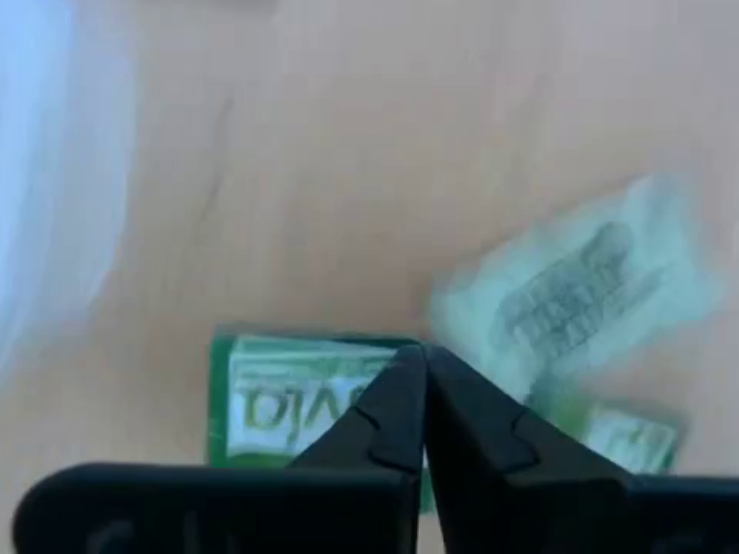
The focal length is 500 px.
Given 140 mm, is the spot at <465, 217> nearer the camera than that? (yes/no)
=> Yes.
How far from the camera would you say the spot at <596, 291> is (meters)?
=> About 0.108 m from the camera.
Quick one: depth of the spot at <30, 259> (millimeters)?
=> About 100 mm from the camera.
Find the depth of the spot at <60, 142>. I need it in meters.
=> It's roughly 0.101 m from the lens.
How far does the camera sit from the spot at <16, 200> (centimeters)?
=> I'd estimate 10.0 cm.
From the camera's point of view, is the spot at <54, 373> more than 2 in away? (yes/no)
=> Yes.
